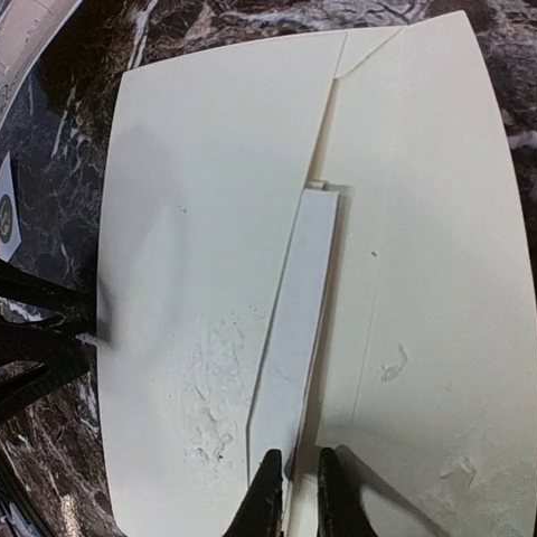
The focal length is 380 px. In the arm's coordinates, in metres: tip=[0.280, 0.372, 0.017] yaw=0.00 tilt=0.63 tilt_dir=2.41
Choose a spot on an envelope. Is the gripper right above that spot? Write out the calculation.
Envelope: pixel (379, 116)
Going straight down, the gripper lands at: (308, 456)
Gap right in the picture ~ 0.019 m
Gap up in the picture ~ 0.088 m
Picture right, in the arm's axes = (cos(yaw), sin(yaw)) = (cos(0.00), sin(0.00)) = (1.000, 0.000)
Picture up, in the arm's axes = (-sin(yaw), cos(yaw)) = (0.000, 1.000)
Move = gap right * picture right + gap up * picture up = 0.019 * (1.000, 0.000) + 0.088 * (0.000, 1.000) = (0.019, 0.088) m
Target = tip + move = (0.280, 0.372) + (0.019, 0.088) = (0.299, 0.460) m
Distance to move = sqrt(0.019**2 + 0.088**2) = 0.090 m
Lined up (within 0.02 m)? 0.090 >= 0.02, so no
